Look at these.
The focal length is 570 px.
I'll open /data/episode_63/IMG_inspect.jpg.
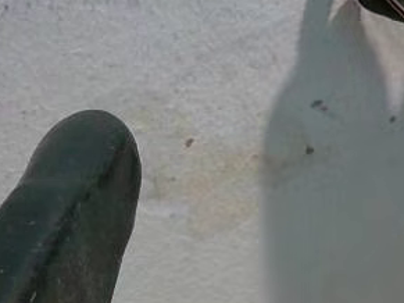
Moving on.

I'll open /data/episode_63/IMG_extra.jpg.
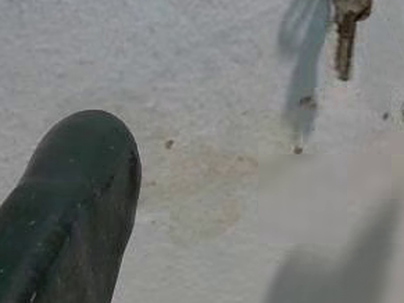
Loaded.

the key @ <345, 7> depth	9.7 inches
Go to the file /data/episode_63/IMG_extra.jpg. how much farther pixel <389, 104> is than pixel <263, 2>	2.1 inches
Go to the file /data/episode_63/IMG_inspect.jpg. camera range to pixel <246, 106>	10.3 inches
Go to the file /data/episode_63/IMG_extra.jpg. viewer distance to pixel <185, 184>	10.0 inches
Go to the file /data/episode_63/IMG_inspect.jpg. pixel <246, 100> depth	10.3 inches
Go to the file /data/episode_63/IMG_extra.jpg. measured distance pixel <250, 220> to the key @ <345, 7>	4.4 inches
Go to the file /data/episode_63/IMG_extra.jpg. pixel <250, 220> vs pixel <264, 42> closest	pixel <264, 42>
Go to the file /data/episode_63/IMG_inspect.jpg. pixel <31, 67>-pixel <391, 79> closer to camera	pixel <31, 67>
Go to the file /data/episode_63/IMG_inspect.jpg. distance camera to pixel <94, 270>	3.1 inches
